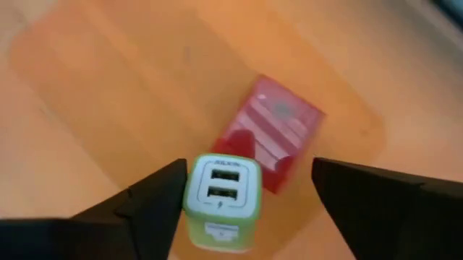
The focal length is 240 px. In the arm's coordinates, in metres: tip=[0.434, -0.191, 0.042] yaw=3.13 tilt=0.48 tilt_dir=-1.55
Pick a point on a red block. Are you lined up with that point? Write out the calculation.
Red block: pixel (278, 133)
Spot straight below the gripper: (252, 168)
Offset right in the picture ≈ 0.018 m
Offset up in the picture ≈ 0.019 m
Picture right, in the arm's axes = (cos(yaw), sin(yaw)) = (cos(3.13), sin(3.13)) = (-1.000, 0.012)
Picture up, in the arm's axes = (-sin(yaw), cos(yaw)) = (-0.012, -1.000)
Move = offset right × picture right + offset up × picture up = 0.018 × (-1.000, 0.012) + 0.019 × (-0.012, -1.000) = (-0.018, -0.019) m
Target = tip + move = (0.434, -0.191) + (-0.018, -0.019) = (0.416, -0.210) m
Length of the move = √((-0.018)² + (-0.019)²) = 0.026 m
Lined up (within 0.02 m)? 0.026 ≥ 0.02, so no
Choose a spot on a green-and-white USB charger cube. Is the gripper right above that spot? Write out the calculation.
Green-and-white USB charger cube: pixel (218, 198)
Spot straight below the gripper: (252, 168)
Offset right in the picture ≈ -0.015 m
Offset up in the picture ≈ -0.010 m
Picture right, in the arm's axes = (cos(yaw), sin(yaw)) = (cos(3.13), sin(3.13)) = (-1.000, 0.012)
Picture up, in the arm's axes = (-sin(yaw), cos(yaw)) = (-0.012, -1.000)
Move = offset right × picture right + offset up × picture up = -0.015 × (-1.000, 0.012) + (-0.010) × (-0.012, -1.000) = (0.015, 0.010) m
Target = tip + move = (0.434, -0.191) + (0.015, 0.010) = (0.449, -0.181) m
Length of the move = √(0.015² + 0.010²) = 0.018 m
Lined up (within 0.02 m)? 0.018 < 0.02, so yes
